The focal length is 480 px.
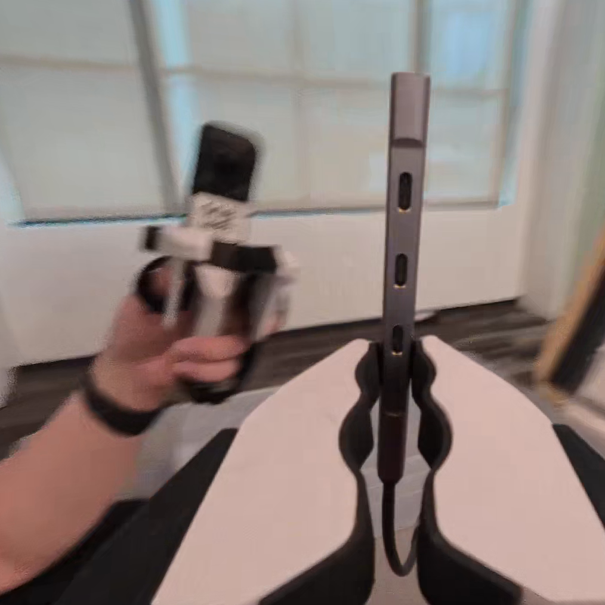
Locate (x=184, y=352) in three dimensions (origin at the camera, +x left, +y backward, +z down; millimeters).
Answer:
(77, -356, 39)

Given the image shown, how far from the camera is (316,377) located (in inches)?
4.34

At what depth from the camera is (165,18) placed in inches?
109.91

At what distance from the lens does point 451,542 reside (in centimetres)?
6.4

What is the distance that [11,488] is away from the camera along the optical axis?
45.1 cm

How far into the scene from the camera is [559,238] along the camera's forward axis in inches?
127.53

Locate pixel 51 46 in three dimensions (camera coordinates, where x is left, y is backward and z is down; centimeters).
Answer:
(109.0, -271.1, -112.5)

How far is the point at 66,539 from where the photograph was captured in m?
0.459

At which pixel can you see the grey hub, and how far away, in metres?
(407, 234), 0.116 metres

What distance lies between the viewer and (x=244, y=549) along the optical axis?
0.229ft

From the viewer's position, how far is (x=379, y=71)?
3.086 m
